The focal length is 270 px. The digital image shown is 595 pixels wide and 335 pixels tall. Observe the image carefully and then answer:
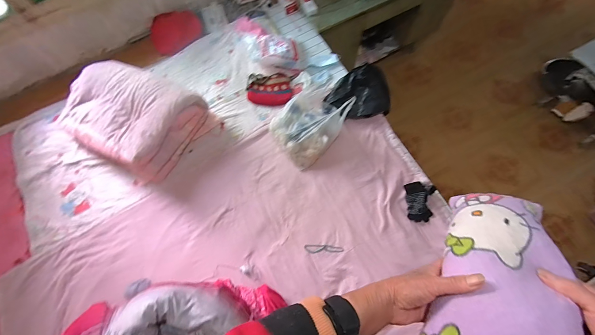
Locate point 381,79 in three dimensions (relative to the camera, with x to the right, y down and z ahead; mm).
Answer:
(395, -411, 1254)

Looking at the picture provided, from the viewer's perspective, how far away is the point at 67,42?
4.646 ft

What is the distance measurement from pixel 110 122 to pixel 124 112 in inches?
3.01

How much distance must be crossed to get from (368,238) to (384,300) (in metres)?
0.808

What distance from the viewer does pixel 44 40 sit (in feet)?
4.471

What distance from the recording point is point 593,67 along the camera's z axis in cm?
154.8

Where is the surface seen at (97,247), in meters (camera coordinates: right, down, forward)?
(-0.866, 0.346, 1.155)

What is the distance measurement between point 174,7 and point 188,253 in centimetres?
137.7

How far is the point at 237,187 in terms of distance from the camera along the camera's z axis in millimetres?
1218

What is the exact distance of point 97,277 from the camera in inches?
43.50

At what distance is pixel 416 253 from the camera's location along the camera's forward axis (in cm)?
107.4

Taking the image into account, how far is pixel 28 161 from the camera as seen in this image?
131.2 centimetres

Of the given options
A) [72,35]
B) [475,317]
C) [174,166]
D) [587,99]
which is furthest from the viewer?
[587,99]

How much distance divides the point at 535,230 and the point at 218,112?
1.275 m

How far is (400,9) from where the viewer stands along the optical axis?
1.644m

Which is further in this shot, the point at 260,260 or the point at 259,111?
the point at 259,111

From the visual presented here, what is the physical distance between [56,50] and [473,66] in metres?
2.939

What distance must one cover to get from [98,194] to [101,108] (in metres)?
0.405

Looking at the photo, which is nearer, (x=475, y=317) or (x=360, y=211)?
(x=475, y=317)

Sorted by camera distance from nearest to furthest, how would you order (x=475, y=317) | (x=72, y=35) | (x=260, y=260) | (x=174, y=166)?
(x=475, y=317) < (x=260, y=260) < (x=174, y=166) < (x=72, y=35)

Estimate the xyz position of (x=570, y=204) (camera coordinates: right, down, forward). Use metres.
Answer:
(1.803, 0.247, 1.766)

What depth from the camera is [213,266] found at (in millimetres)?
1109

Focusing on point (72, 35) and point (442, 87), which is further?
point (442, 87)
